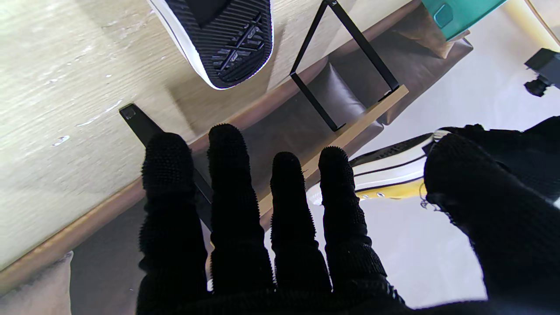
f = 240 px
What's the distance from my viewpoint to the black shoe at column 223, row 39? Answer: approximately 140mm
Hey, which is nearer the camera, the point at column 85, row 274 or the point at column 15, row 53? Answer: the point at column 15, row 53
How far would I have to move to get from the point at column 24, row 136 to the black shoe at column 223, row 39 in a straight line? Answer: approximately 176mm
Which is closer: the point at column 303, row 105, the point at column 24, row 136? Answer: the point at column 24, row 136
